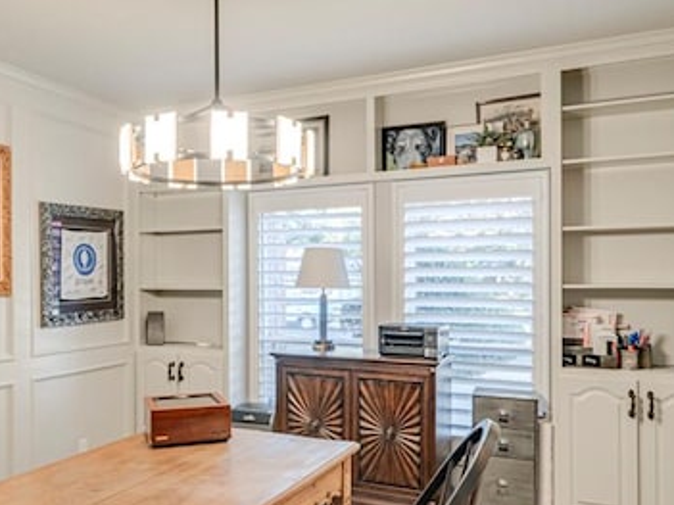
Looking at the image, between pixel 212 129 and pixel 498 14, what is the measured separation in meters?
1.83

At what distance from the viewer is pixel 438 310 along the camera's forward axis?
13.3 ft

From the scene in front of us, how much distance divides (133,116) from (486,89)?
2.51m

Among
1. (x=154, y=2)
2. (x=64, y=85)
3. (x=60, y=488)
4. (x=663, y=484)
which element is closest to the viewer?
(x=60, y=488)

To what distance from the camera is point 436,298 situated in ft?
13.4

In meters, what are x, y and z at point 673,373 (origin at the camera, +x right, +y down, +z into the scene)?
(1.72, 0.63, 3.56)

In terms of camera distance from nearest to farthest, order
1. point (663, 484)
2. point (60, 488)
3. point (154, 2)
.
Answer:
1. point (60, 488)
2. point (154, 2)
3. point (663, 484)

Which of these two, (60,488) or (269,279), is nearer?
(60,488)

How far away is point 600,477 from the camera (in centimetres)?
363

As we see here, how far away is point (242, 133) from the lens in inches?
83.7

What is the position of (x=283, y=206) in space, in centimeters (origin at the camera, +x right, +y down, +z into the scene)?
(-37, -31, 447)

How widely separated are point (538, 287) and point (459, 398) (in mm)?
816

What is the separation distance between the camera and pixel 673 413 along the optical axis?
350 cm

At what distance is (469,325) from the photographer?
400cm

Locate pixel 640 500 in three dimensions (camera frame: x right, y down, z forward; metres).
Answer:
(1.57, 1.30, 3.55)

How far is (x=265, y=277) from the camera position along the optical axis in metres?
4.53

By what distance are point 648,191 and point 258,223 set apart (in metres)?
2.36

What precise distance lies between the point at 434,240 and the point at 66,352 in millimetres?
2475

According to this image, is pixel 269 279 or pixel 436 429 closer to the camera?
pixel 436 429

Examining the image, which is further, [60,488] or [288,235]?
[288,235]

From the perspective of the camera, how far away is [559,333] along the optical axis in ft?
12.3

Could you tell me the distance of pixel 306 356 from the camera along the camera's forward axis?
3.92m

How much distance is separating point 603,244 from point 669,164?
1.76ft
